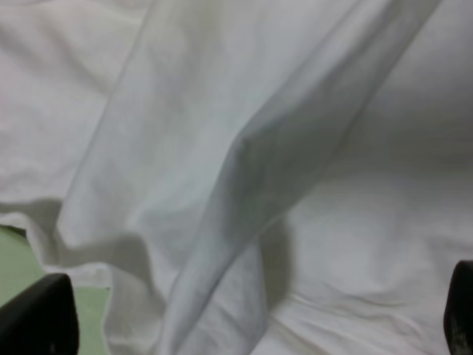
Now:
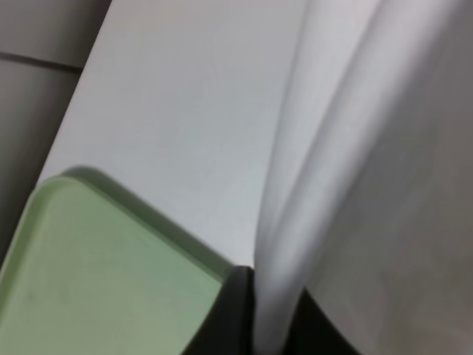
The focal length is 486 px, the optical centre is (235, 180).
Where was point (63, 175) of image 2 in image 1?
out of view
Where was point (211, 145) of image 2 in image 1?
out of view
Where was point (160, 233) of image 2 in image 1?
out of view
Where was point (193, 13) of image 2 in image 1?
out of view
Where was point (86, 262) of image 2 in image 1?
out of view
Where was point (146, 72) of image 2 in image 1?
out of view
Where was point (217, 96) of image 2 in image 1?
out of view
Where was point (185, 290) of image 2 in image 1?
out of view
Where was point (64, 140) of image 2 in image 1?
out of view
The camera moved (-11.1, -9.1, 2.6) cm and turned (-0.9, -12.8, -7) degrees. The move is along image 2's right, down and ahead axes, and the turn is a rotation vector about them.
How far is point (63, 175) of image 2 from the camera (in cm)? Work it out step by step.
In image 1: out of view, so can't triangulate
Estimated depth ≈ 30.0 cm
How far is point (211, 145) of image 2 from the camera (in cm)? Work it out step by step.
In image 1: out of view, so can't triangulate
Estimated depth ≈ 26.0 cm
